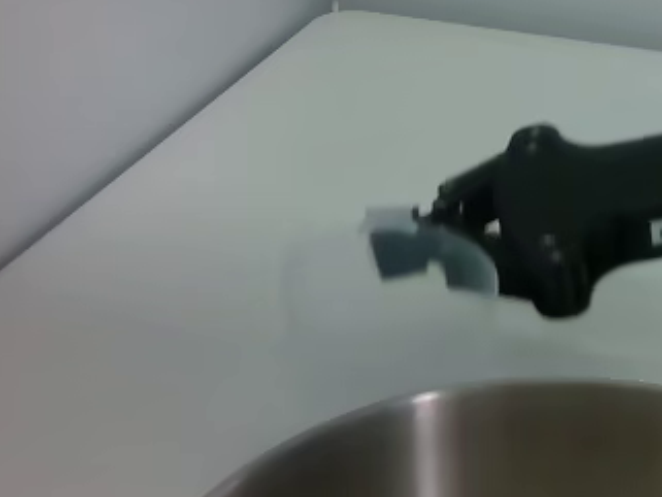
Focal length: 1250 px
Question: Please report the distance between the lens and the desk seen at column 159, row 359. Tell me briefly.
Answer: The depth is 0.518 metres.

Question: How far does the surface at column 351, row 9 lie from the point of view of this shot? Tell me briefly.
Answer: Roughly 0.876 metres.

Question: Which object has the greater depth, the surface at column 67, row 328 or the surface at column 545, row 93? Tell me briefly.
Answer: The more distant is the surface at column 545, row 93.

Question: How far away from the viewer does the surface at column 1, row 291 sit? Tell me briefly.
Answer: Looks like 0.566 metres.

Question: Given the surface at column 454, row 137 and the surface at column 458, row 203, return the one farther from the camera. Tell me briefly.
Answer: The surface at column 454, row 137 is the farther one.

